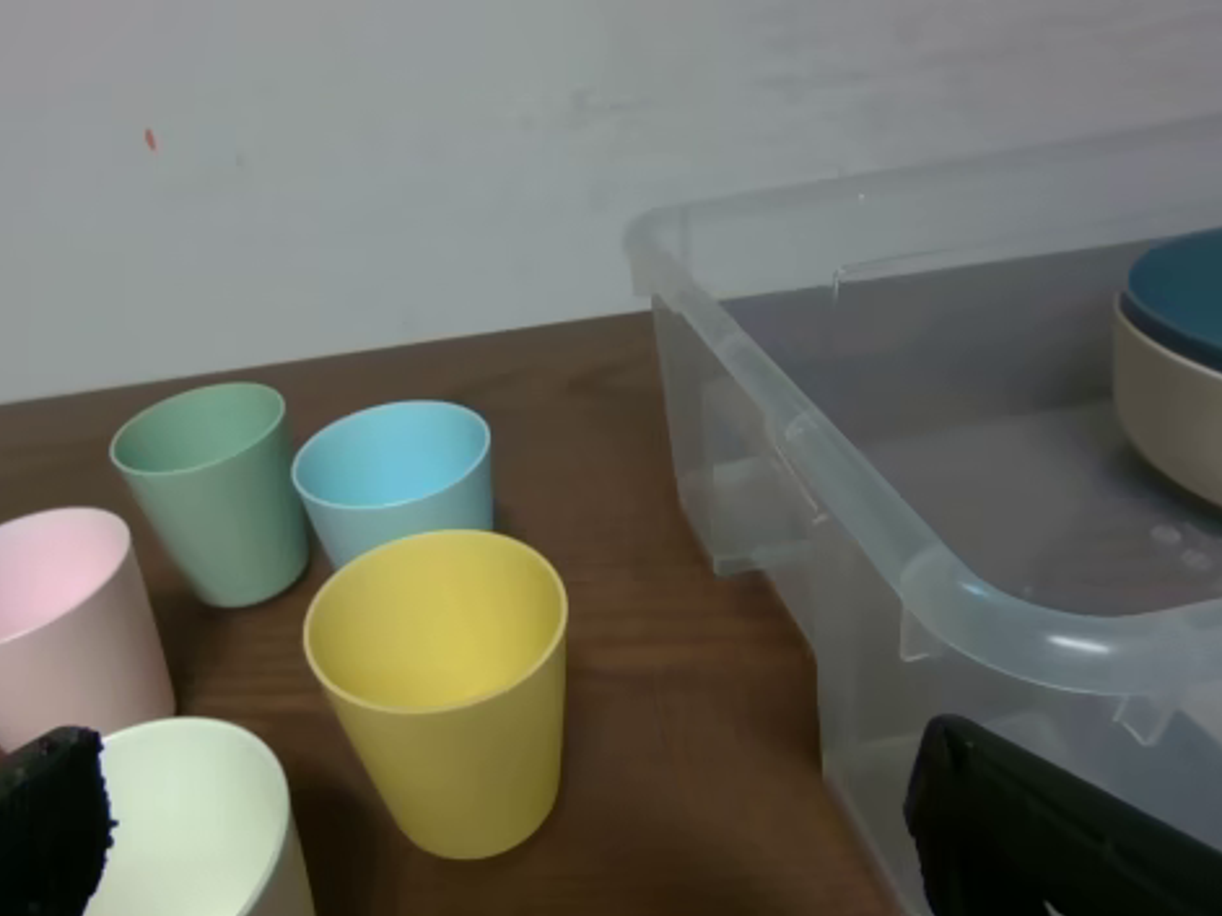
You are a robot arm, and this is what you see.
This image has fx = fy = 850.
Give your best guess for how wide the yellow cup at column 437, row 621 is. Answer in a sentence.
For the yellow cup at column 437, row 621, the width is 2.7 inches.
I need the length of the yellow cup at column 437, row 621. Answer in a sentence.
Based on the photo, the length of the yellow cup at column 437, row 621 is estimated at 3.9 inches.
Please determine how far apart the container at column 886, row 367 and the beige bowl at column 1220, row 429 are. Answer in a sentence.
The estimated distance from the beige bowl at column 1220, row 429 to the container at column 886, row 367 is 4.9 inches.
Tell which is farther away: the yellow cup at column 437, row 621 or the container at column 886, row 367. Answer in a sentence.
For the yellow cup at column 437, row 621 versus the container at column 886, row 367, the deeper object is the container.
